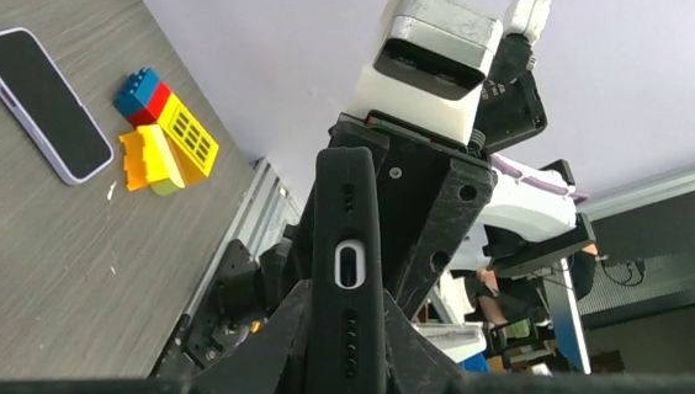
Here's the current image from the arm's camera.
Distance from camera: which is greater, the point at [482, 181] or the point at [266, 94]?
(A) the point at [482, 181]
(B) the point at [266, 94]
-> B
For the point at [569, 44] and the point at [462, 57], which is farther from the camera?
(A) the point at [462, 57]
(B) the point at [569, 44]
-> B
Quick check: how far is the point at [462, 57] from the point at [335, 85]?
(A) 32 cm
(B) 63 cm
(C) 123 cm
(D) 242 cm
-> B
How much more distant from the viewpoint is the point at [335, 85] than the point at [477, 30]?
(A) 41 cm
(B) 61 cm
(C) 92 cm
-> B
